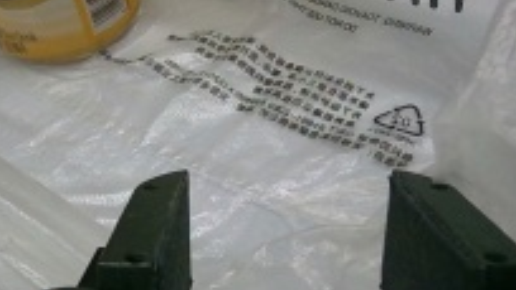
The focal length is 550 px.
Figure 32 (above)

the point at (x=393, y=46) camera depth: 196 millimetres
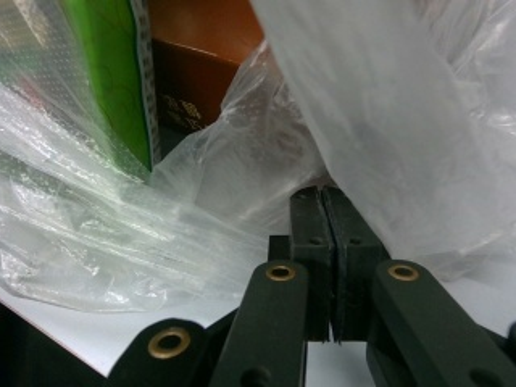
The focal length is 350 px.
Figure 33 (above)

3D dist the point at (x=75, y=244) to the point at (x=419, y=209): 139 millimetres
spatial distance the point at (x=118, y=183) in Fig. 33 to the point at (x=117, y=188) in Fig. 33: 2 millimetres
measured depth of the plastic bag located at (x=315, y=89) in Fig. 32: 187 millimetres
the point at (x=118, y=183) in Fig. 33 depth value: 144 millimetres
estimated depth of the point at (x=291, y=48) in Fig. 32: 200 millimetres
